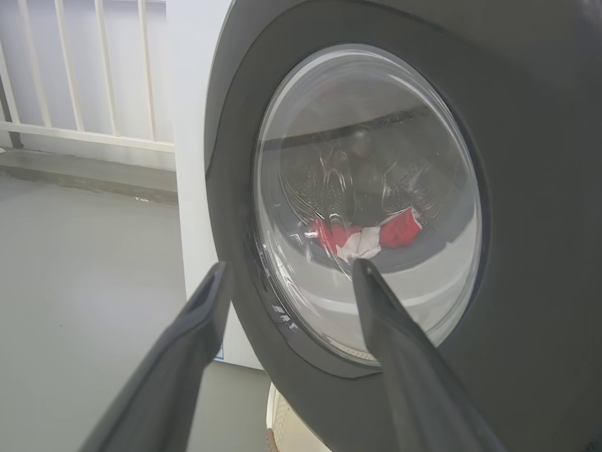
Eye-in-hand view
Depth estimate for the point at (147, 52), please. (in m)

roughly 1.21 meters

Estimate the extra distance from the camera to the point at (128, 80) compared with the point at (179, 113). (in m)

roughly 0.84 meters

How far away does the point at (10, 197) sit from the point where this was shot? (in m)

roughly 1.32 meters

